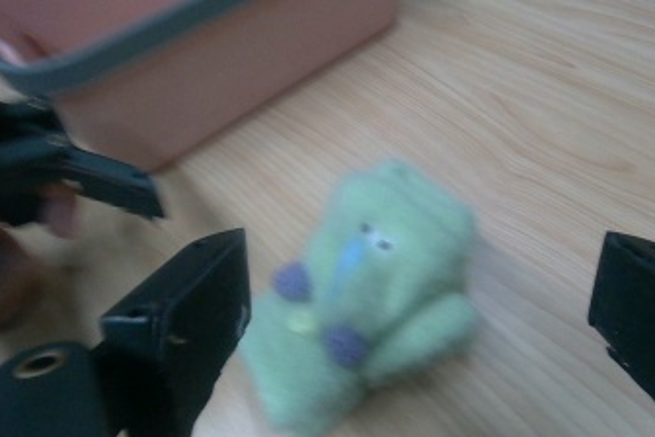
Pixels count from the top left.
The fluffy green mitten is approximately 69 mm in width.
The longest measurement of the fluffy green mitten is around 114 mm.
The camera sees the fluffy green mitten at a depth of 163 mm.
